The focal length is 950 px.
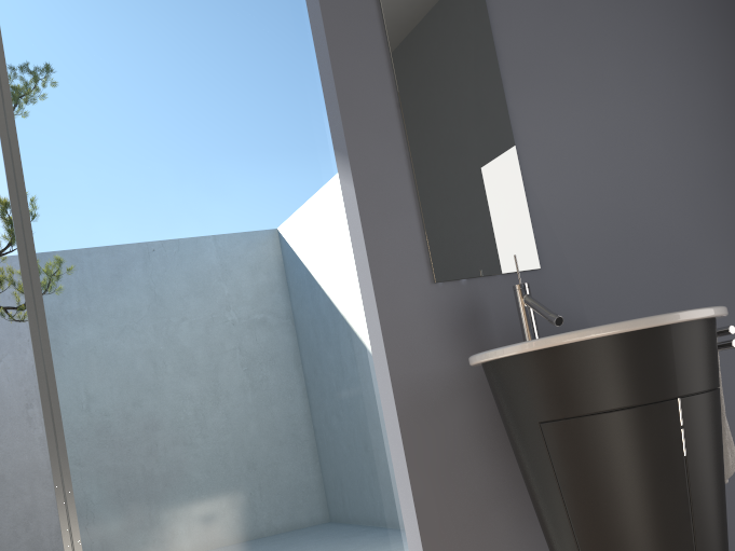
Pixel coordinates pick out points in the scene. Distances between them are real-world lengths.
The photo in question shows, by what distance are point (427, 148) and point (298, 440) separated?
3.02ft

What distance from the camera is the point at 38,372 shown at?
240cm

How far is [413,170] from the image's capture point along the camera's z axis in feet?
9.09

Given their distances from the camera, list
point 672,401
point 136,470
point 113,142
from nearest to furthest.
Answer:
point 672,401
point 136,470
point 113,142

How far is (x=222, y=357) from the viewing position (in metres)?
2.59

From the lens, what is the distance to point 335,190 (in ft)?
9.21

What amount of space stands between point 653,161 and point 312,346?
1293 mm

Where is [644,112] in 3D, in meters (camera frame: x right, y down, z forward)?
(0.90, -0.53, 3.13)

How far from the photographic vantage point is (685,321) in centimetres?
215

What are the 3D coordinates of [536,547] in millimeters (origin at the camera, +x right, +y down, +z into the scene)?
(483, 775, 2677)

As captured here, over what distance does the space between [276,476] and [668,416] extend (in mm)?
1052

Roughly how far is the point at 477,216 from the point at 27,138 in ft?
4.12

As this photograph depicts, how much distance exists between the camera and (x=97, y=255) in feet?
8.29

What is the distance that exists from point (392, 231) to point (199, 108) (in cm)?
64

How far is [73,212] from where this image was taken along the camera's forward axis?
2.53m

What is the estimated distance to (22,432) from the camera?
7824 millimetres

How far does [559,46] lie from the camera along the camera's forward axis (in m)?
3.06

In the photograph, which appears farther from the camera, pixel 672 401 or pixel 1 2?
pixel 1 2

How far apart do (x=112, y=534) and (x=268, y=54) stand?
4.63 ft

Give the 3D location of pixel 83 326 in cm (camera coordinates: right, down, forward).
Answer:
(-73, 13, 248)

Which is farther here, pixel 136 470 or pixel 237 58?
pixel 237 58

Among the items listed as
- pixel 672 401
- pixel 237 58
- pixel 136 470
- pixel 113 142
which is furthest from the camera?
pixel 237 58

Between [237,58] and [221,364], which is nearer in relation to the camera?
[221,364]
